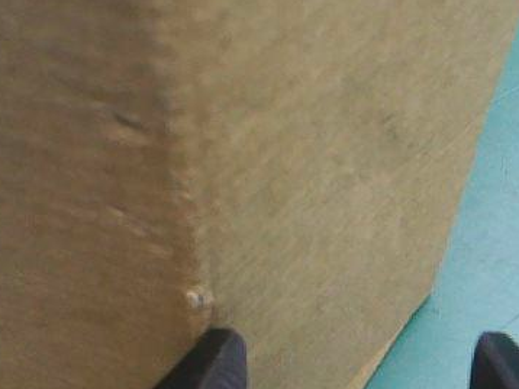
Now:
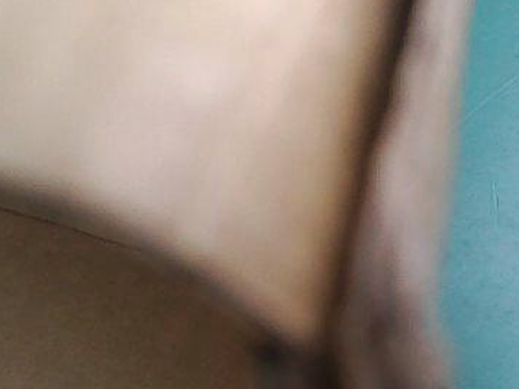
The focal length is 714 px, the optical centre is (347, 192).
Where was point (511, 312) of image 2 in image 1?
[501, 261]
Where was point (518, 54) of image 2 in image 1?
out of view
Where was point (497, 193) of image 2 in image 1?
[507, 167]
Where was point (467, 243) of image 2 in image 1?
[475, 201]
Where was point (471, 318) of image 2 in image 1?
[468, 260]
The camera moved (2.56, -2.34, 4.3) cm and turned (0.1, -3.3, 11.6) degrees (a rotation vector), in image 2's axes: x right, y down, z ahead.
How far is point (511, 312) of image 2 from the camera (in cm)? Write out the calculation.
Same point in image 1: (501, 261)
Lens distortion: small
Without the rotation = (501, 261) rotated by (-0.1, 3.3, -11.6) degrees = (555, 226)
Disparity in y = 226 - 312 = -86 px
Pixels from centre = 226 - 192 = 34 px
Depth = (focal length * move down - pixels from centre * move ahead) / disparity = (714 * (-2.34) - 34 * 4.3) / (-86) = (-1670.76 - 146.2) / (-86) = -1816.96 / (-86) = 21.1 cm
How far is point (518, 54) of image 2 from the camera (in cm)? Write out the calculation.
Same point in image 1: out of view, so can't triangulate
Depth ≈ 24.7 cm
